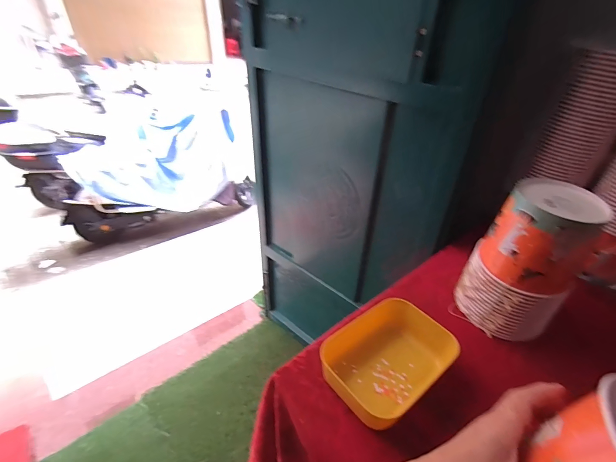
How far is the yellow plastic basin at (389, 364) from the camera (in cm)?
47.6
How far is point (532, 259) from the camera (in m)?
0.464
